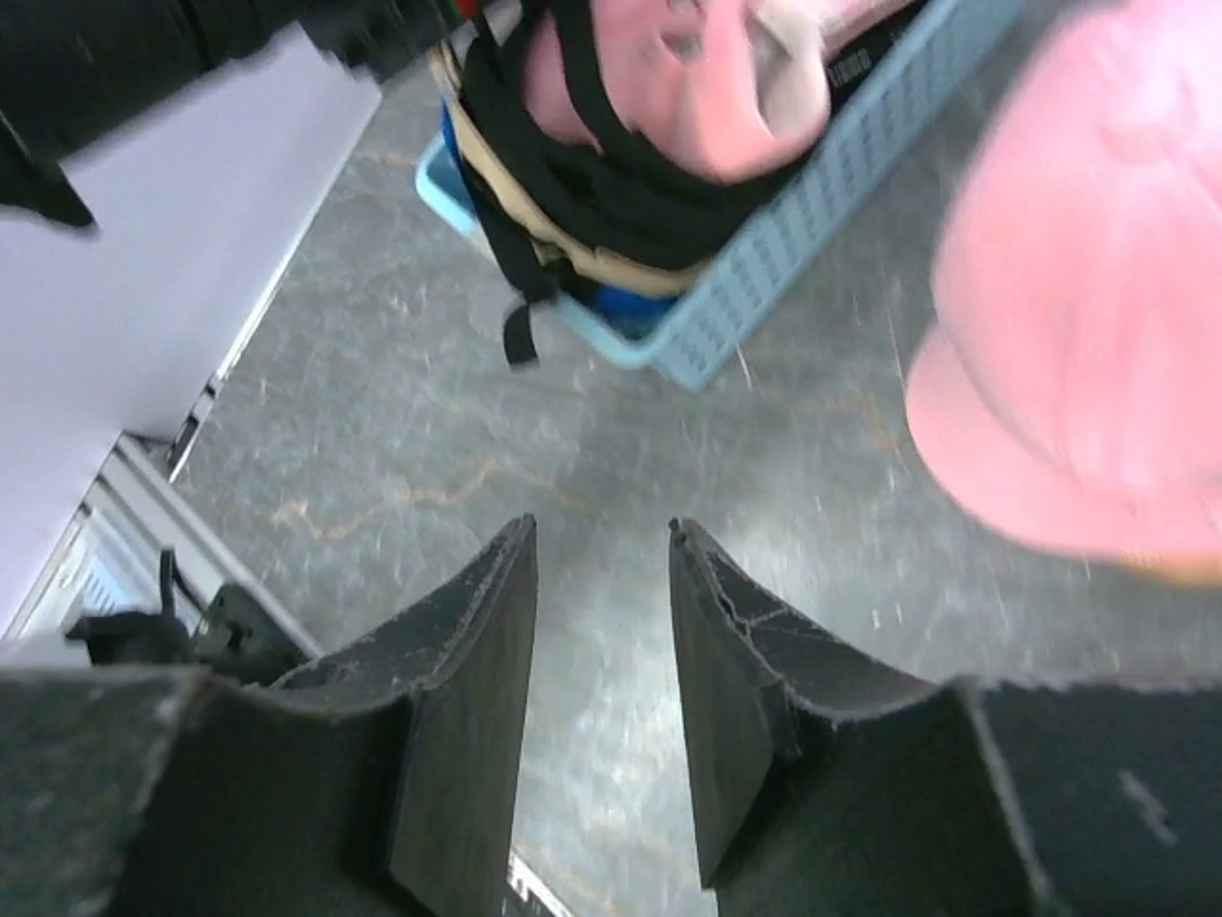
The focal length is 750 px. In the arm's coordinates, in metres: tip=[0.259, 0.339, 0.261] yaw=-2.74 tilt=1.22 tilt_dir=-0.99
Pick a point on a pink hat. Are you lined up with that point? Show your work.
Pink hat: pixel (1066, 377)
Where the gripper would land if lowered vertically: (825, 627)
Offset right in the image: about 0.095 m
Offset up in the image: about 0.047 m
Image right, in the arm's axes = (cos(yaw), sin(yaw)) = (cos(-2.74), sin(-2.74)) = (-0.920, -0.391)
Image up, in the arm's axes = (-sin(yaw), cos(yaw)) = (0.391, -0.920)
Move = offset right * image right + offset up * image up = 0.095 * (-0.920, -0.391) + 0.047 * (0.391, -0.920) = (-0.069, -0.080) m
Target = tip + move = (0.259, 0.339) + (-0.069, -0.080) = (0.190, 0.259) m
Length of the move = sqrt((-0.069)^2 + (-0.080)^2) = 0.106 m
Lined up (within 0.02 m)? 0.106 >= 0.02, so no
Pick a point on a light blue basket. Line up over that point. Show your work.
Light blue basket: pixel (944, 46)
Where the gripper would land if lowered vertically: (825, 627)
Offset right in the image: about 0.089 m
Offset up in the image: about 0.265 m
Image right, in the arm's axes = (cos(yaw), sin(yaw)) = (cos(-2.74), sin(-2.74)) = (-0.920, -0.391)
Image up, in the arm's axes = (-sin(yaw), cos(yaw)) = (0.391, -0.920)
Move = offset right * image right + offset up * image up = 0.089 * (-0.920, -0.391) + 0.265 * (0.391, -0.920) = (0.022, -0.279) m
Target = tip + move = (0.259, 0.339) + (0.022, -0.279) = (0.281, 0.060) m
Length of the move = sqrt(0.022^2 + (-0.279)^2) = 0.280 m
Lined up before the move (within 0.02 m)? 0.280 >= 0.02, so no
